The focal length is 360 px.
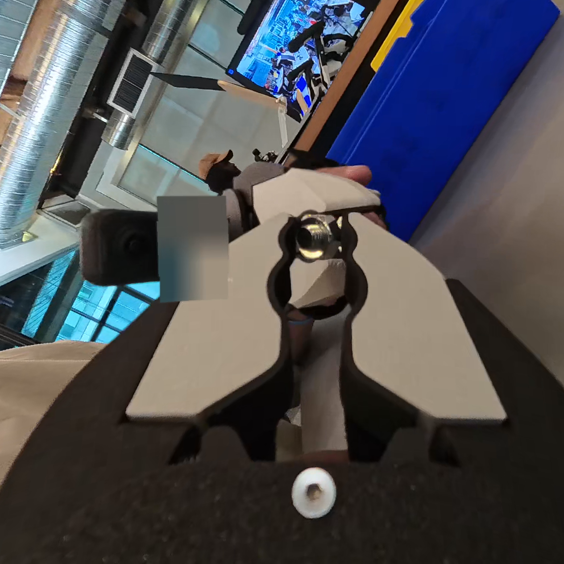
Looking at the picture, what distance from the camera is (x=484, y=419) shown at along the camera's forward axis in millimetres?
62

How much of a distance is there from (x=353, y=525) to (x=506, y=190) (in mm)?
276

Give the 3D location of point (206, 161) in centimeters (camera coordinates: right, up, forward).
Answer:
(-57.7, 97.8, 283.2)

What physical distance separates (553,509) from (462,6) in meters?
0.378

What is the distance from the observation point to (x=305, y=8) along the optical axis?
3.246m

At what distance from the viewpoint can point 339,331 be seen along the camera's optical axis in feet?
1.370

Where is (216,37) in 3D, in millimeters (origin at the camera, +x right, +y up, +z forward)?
(-830, 3202, 4447)

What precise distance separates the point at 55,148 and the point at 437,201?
13.302 feet

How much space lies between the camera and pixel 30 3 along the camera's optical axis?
2382 millimetres

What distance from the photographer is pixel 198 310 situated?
0.088 metres

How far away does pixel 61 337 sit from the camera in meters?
5.216

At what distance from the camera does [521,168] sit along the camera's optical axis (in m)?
0.243

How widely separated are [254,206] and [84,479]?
0.574 feet

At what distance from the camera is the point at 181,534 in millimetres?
51

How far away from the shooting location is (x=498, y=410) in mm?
63

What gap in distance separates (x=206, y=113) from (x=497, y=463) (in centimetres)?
533.9

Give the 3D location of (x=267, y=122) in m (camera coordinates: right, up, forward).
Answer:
(-0.172, 2.160, 4.616)
